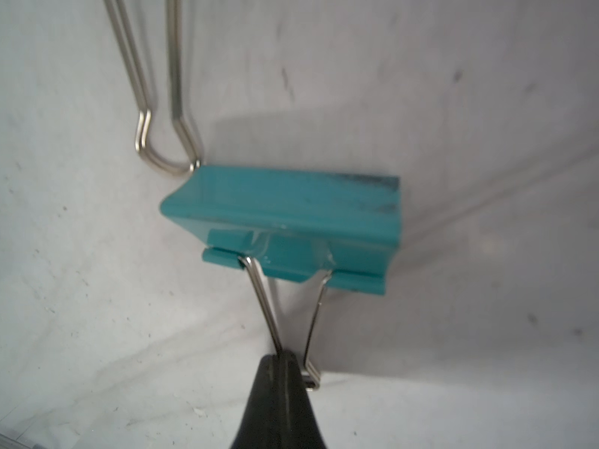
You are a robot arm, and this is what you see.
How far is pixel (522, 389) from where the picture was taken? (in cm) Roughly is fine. 7 cm
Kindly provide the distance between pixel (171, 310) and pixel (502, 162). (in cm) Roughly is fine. 11 cm
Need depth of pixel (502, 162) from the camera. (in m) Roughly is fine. 0.05 m
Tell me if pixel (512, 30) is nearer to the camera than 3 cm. no
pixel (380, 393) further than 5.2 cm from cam yes
